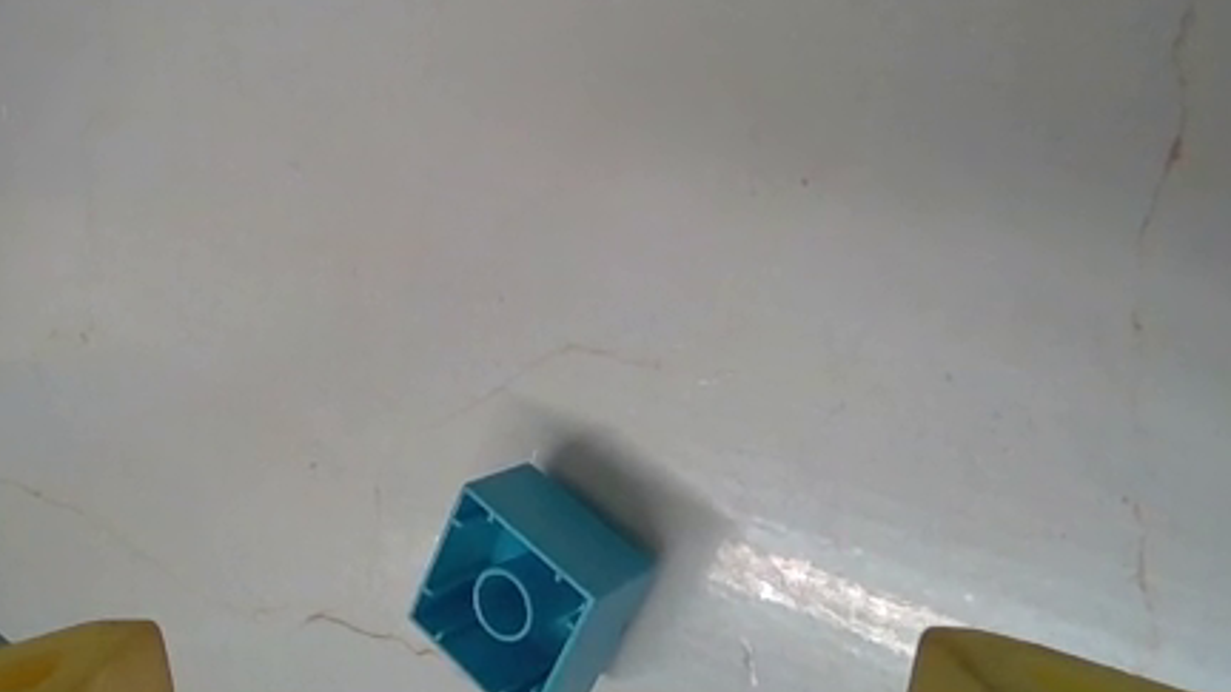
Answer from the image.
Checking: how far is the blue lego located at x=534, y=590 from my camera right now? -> 19.0cm.
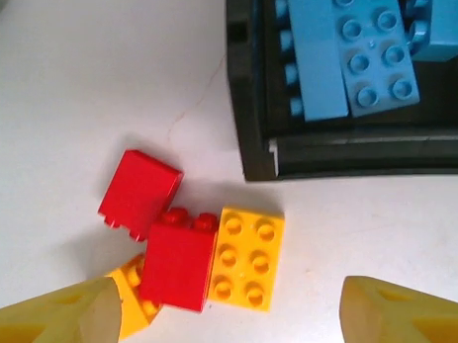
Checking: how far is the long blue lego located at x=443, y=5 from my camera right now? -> 16.7cm.
